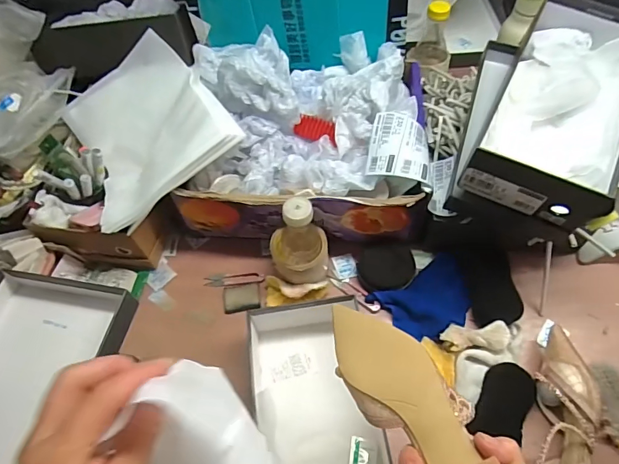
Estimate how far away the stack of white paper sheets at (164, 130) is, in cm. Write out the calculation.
Endpoints: (100, 228), (232, 117)
Actual size ≈ 28.4 cm
Size in pixels = sqrt((232 - 100)^2 + (228 - 117)^2) = 172 px
Focal length ≈ 420 px
Depth = focal length * actual size / size in pixels = 420 * 28.4 / 172 = 69.3 cm
